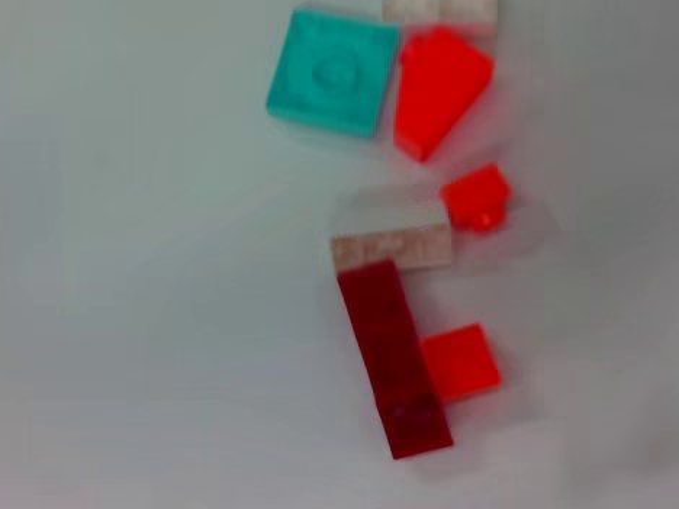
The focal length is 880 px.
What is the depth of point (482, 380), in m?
0.217
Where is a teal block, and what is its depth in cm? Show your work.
Location: (334, 73)
Edge pixels: (318, 127), (347, 17)
Size in pixels = sqrt((347 - 318)**2 + (127 - 17)**2) = 114 px
Real size ~ 3.3 cm
Depth = focal length * real size / size in pixels = 880 * 3.3 / 114 = 25.5 cm
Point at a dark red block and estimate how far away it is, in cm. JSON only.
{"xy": [393, 357], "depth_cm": 22.0}
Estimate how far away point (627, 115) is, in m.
0.237
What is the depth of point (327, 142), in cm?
25.1
